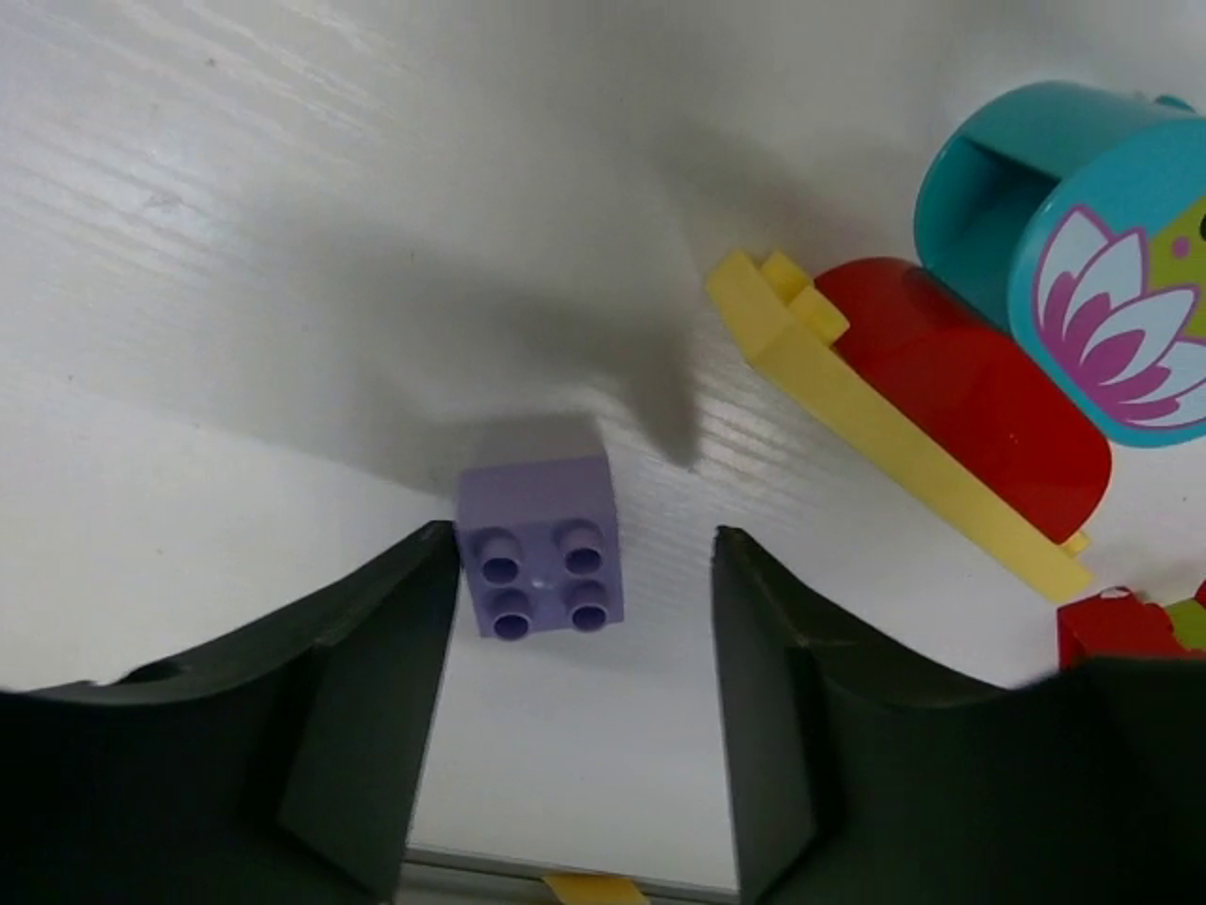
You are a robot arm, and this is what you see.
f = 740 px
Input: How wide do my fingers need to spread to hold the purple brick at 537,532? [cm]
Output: 3.0 centimetres.
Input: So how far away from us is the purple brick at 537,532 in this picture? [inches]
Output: 5.5 inches.
